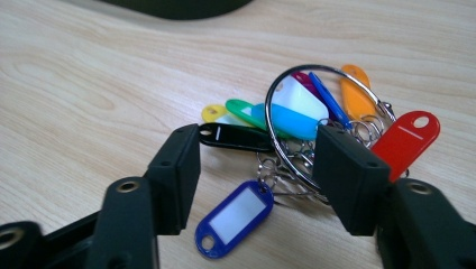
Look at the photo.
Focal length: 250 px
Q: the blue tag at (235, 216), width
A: The blue tag at (235, 216) has a width of 2.1 cm.
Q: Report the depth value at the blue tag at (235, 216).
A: The z-distance from the camera to the blue tag at (235, 216) is 12.6 cm.
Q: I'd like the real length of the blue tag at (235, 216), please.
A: The length of the blue tag at (235, 216) is about 4.7 cm.
